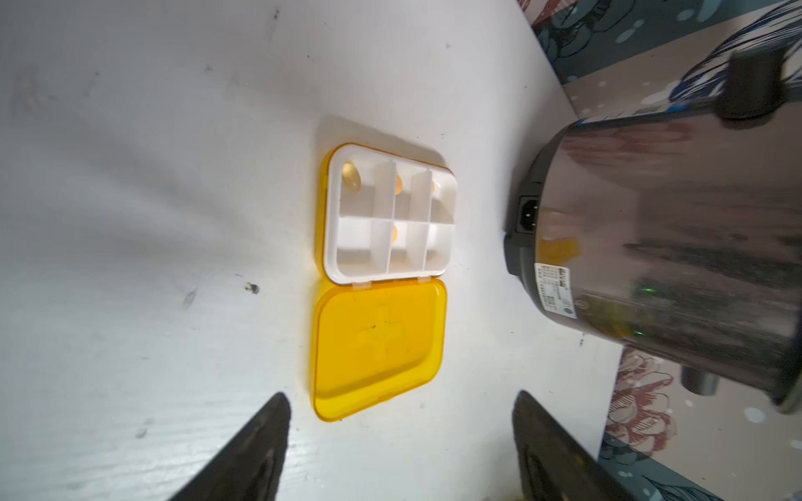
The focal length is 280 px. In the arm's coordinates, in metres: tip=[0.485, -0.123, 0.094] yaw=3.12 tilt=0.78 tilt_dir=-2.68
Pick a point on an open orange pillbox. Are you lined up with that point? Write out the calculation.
Open orange pillbox: pixel (391, 212)
Where the gripper would land if lowered vertically: (307, 330)
Gap right in the picture ≈ 0.041 m
Gap up in the picture ≈ 0.059 m
Picture right, in the arm's axes = (cos(yaw), sin(yaw)) = (cos(3.12), sin(3.12)) = (-1.000, 0.022)
Picture up, in the arm's axes = (-sin(yaw), cos(yaw)) = (-0.022, -1.000)
Move = gap right × picture right + gap up × picture up = 0.041 × (-1.000, 0.022) + 0.059 × (-0.022, -1.000) = (-0.042, -0.058) m
Goal = tip + move = (0.485, -0.123) + (-0.042, -0.058) = (0.443, -0.181) m
Length of the move = √((-0.042)² + (-0.058)²) = 0.072 m
Lined up (within 0.02 m)? 0.072 ≥ 0.02, so no
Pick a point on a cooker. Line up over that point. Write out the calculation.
Cooker: pixel (672, 242)
Where the gripper would land if lowered vertically: (307, 330)
Gap right in the picture ≈ 0.172 m
Gap up in the picture ≈ 0.041 m
Picture right, in the arm's axes = (cos(yaw), sin(yaw)) = (cos(3.12), sin(3.12)) = (-1.000, 0.022)
Picture up, in the arm's axes = (-sin(yaw), cos(yaw)) = (-0.022, -1.000)
Move = gap right × picture right + gap up × picture up = 0.172 × (-1.000, 0.022) + 0.041 × (-0.022, -1.000) = (-0.173, -0.037) m
Goal = tip + move = (0.485, -0.123) + (-0.173, -0.037) = (0.312, -0.160) m
Length of the move = √((-0.173)² + (-0.037)²) = 0.177 m
Lined up before the move (within 0.02 m)? 0.177 ≥ 0.02, so no
